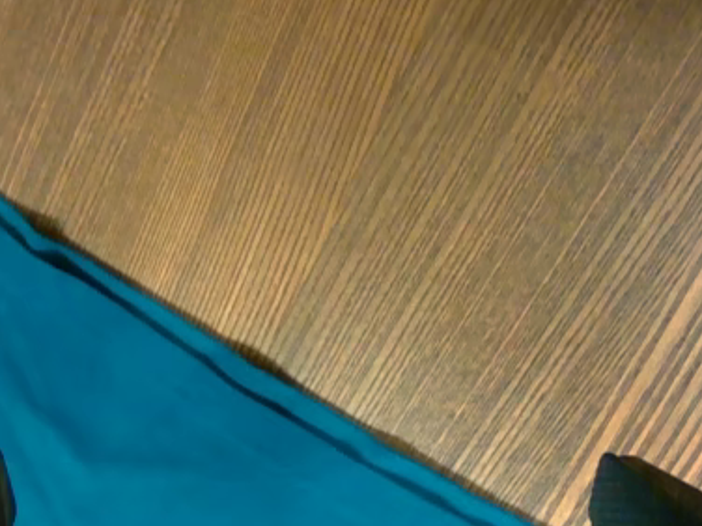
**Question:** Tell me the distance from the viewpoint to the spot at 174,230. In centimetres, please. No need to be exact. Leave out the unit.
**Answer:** 26

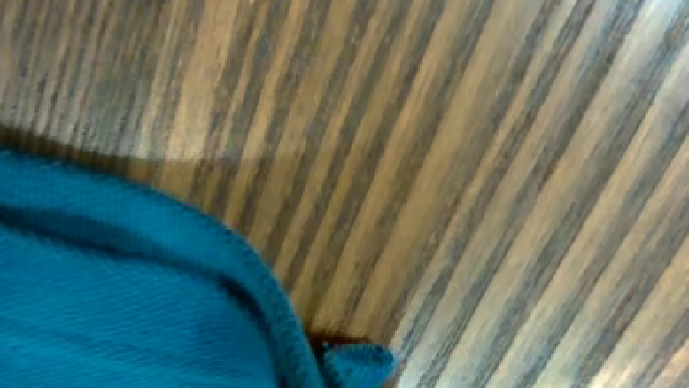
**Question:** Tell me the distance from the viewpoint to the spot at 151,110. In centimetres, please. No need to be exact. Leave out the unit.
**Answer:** 8

